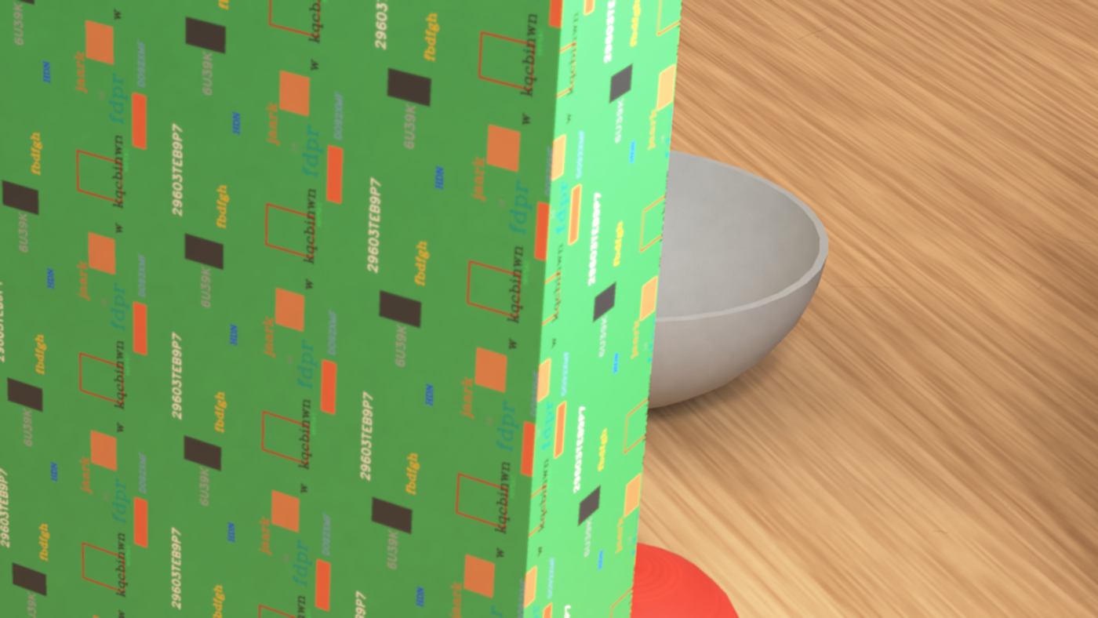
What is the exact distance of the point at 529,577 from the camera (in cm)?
60.9

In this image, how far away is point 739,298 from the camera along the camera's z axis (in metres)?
1.01

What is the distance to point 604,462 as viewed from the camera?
631 millimetres

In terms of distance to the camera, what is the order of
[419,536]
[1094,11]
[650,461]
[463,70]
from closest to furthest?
1. [463,70]
2. [419,536]
3. [650,461]
4. [1094,11]

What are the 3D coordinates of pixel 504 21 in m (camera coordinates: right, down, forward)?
(-0.009, -0.057, 0.560)

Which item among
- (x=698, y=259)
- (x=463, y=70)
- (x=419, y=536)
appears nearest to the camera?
(x=463, y=70)

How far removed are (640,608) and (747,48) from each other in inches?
24.15

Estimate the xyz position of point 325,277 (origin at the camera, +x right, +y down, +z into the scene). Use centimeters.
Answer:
(-4.8, -0.7, 60.5)

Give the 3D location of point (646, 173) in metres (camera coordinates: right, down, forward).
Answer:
(0.021, -0.029, 0.610)

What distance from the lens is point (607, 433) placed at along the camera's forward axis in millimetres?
628

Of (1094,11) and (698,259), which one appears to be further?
(1094,11)

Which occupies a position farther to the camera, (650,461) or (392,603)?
(650,461)

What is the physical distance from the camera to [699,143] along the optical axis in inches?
46.82

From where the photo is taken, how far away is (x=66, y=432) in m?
0.66

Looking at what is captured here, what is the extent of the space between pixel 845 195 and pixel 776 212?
14.6cm

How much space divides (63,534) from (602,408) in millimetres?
141

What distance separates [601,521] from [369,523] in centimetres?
5.4

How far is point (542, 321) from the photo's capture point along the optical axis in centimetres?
58.2

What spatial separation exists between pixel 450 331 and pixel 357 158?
0.04 meters

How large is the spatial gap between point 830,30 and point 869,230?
234 millimetres

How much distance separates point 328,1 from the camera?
57.9 cm

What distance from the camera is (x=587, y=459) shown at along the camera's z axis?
622 mm
